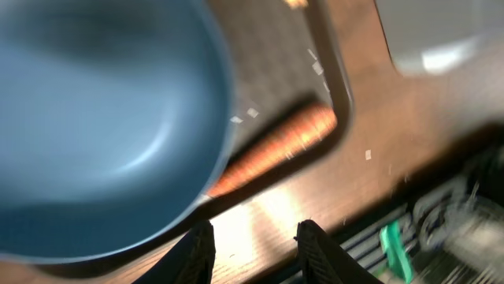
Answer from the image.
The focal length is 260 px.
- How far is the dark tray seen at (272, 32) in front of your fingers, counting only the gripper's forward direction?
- 0.159 m.
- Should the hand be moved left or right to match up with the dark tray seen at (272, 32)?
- Right.
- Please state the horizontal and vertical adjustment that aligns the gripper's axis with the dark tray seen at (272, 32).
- Right: 0.015 m; up: 0.061 m.
